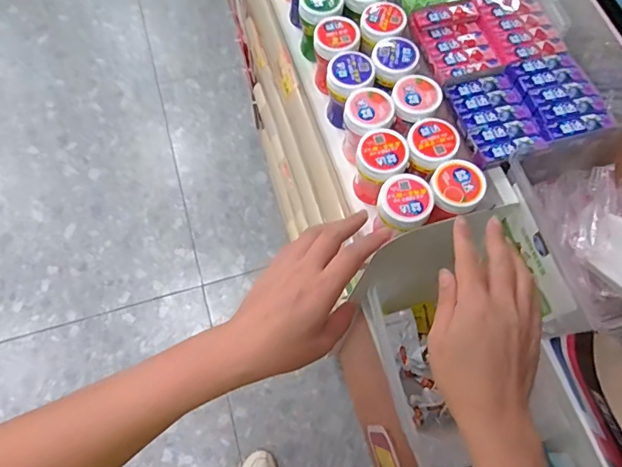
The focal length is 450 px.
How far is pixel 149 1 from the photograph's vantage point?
190.5 cm

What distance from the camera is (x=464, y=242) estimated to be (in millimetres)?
368

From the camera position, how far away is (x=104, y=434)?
30.2 centimetres

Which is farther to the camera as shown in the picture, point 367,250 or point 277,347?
point 367,250

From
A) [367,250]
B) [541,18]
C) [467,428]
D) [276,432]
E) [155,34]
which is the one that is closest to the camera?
[467,428]

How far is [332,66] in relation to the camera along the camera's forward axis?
1.700 feet

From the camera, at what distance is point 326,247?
1.214ft

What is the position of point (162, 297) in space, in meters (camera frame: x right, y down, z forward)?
(-0.443, 0.191, 1.356)

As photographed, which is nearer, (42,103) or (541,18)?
(541,18)

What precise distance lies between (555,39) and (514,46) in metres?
0.051

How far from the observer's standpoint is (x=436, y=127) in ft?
1.595

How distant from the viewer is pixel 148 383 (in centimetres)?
31.3

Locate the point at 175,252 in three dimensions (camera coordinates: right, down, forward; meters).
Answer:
(-0.422, 0.059, 1.410)

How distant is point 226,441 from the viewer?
3.938ft

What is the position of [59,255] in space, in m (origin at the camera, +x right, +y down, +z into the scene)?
(-0.771, 0.068, 1.392)

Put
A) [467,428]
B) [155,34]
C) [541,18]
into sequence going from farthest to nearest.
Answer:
[155,34], [541,18], [467,428]

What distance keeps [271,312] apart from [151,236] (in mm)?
1191

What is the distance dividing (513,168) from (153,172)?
1.315m

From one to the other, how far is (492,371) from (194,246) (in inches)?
48.51

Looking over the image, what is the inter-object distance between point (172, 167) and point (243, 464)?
3.119 ft

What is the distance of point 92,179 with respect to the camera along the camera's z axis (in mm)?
1525

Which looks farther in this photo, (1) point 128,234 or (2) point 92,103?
(2) point 92,103

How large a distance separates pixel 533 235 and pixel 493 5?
0.976ft
